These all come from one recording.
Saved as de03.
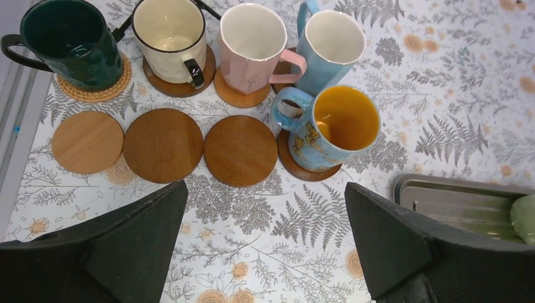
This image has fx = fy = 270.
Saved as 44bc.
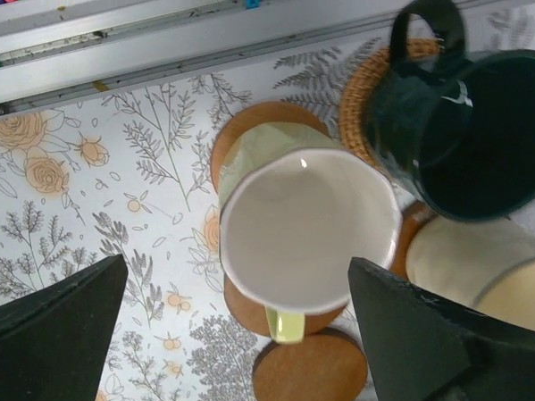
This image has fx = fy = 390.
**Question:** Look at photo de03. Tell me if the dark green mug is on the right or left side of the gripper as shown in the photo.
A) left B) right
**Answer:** A

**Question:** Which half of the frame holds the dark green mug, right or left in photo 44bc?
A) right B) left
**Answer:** A

